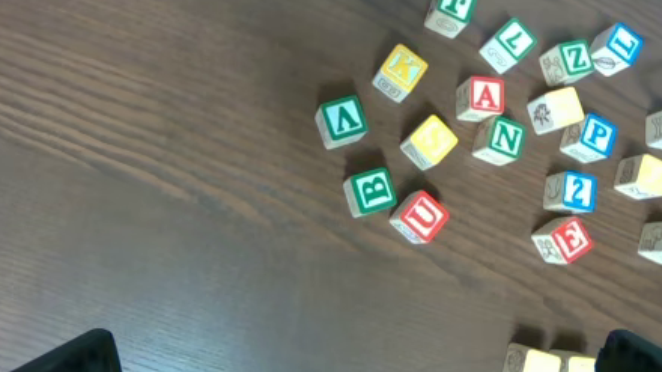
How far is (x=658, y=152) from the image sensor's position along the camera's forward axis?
450mm

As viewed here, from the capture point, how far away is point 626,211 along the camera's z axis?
0.436 m

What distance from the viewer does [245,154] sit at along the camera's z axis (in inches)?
15.34

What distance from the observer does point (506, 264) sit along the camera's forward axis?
1.348 ft

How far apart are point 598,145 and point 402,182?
0.564 ft

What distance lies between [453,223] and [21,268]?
327 millimetres

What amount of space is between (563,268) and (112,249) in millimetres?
369

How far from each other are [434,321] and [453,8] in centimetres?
25.9

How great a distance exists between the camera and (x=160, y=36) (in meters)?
0.392

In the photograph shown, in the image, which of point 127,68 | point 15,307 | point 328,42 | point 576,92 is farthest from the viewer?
point 576,92

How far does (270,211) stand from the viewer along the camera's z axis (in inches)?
15.20

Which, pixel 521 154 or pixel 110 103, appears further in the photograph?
pixel 521 154

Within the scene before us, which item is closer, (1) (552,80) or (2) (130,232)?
(2) (130,232)

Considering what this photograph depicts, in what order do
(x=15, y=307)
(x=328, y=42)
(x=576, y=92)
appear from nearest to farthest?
(x=15, y=307)
(x=328, y=42)
(x=576, y=92)

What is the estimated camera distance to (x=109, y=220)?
14.45 inches

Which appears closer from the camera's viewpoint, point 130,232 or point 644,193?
point 130,232

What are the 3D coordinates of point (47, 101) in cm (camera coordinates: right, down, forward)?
(-21.1, -6.3, 37.2)

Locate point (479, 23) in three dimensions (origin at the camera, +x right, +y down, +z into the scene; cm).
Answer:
(13.5, -14.8, 43.8)

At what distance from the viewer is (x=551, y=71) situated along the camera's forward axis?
0.431m

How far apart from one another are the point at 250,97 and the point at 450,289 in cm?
22.7

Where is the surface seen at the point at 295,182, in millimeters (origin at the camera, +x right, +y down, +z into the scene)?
(-28, -2, 392)

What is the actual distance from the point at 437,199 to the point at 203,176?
19.0 cm

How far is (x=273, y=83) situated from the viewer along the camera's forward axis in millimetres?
401
